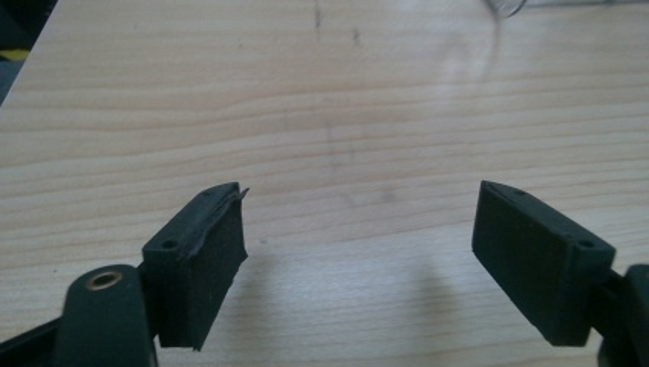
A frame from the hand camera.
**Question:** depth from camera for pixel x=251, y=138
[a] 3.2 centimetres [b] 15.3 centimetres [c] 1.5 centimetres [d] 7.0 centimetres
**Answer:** b

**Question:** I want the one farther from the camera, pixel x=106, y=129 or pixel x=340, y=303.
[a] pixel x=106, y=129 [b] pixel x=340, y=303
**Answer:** a

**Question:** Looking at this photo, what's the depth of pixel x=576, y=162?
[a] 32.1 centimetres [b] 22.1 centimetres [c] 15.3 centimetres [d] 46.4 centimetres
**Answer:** c

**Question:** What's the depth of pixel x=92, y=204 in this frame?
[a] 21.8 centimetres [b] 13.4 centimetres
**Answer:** b

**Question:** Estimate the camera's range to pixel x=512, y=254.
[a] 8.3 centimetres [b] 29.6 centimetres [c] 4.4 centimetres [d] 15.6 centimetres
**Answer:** a

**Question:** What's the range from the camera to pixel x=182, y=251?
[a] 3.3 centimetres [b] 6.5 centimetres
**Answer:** b

